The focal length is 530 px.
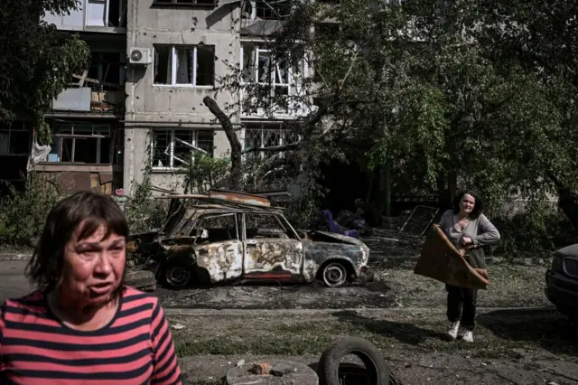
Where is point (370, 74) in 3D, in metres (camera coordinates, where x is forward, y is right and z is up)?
(13.16, 2.03, 2.93)

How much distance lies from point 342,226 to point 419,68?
21.6ft

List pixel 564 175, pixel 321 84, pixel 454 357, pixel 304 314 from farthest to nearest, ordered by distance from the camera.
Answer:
pixel 321 84
pixel 564 175
pixel 304 314
pixel 454 357

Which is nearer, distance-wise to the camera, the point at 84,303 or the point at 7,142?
the point at 84,303

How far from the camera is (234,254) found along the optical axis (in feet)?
30.9

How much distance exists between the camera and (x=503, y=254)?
13711 millimetres

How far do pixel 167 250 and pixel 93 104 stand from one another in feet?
50.9

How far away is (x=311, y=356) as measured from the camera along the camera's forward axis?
19.2ft

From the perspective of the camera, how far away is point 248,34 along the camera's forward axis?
22.9 meters

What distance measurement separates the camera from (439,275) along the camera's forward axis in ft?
21.3

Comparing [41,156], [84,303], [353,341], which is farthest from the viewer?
[41,156]

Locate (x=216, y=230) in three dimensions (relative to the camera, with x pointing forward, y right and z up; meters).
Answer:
(11.16, -1.53, -0.79)

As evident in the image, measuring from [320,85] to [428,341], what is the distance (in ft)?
34.2

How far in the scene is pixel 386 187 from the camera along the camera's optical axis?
2092cm

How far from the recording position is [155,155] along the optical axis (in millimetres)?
22312

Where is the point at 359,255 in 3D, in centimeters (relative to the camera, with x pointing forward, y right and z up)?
(1002, 134, -119)

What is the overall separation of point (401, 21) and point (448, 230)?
28.1ft

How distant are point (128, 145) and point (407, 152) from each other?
13.5 m

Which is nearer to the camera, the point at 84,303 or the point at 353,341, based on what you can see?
the point at 84,303

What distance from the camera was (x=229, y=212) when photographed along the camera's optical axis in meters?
9.78

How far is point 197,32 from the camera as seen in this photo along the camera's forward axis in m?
22.6

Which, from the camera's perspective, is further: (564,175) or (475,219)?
(564,175)

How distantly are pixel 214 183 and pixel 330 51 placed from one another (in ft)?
23.5
